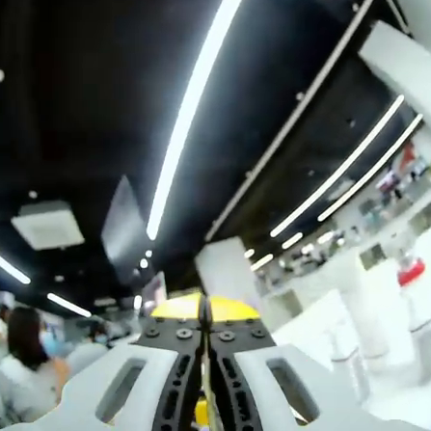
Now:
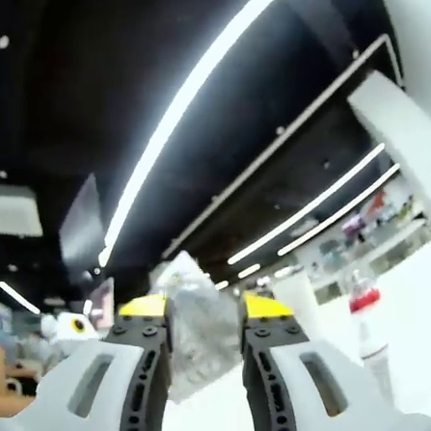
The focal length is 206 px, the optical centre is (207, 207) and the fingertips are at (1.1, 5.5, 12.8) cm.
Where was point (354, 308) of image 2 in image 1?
[402, 281]
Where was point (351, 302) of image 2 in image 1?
[399, 274]
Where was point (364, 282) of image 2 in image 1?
[410, 255]
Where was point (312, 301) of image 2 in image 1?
[356, 269]
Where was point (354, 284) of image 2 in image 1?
[402, 258]
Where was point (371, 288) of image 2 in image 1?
[416, 260]
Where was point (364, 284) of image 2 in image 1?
[410, 257]
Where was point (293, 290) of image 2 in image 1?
[334, 263]
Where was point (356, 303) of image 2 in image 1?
[403, 276]
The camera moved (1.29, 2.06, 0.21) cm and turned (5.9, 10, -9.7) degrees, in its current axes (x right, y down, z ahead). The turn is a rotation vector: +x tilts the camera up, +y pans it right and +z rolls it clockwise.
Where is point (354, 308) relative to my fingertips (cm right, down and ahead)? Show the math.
Match in image 1: (402, 281)
Lens distortion: too large to triangulate
Depth by eye ~ 14.7 cm
Right of the camera ~ 14.6 cm
Down from the camera ~ 10.0 cm
From the fingertips = (right, down, depth) - fingertips = (14.6, 10.0, 14.7) - (1.1, 5.5, 12.8) = (13.5, 4.5, 1.9) cm
Between the fingers? no
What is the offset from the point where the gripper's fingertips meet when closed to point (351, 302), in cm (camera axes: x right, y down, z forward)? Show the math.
Match in image 1: (399, 274)
Lens distortion: too large to triangulate
Depth by eye ~ 15.4 cm
Right of the camera ~ 14.6 cm
Down from the camera ~ 9.7 cm
From the fingertips = (right, down, depth) - fingertips = (14.6, 9.7, 15.4) - (1.1, 5.5, 12.8) = (13.5, 4.2, 2.6) cm
Between the fingers? no
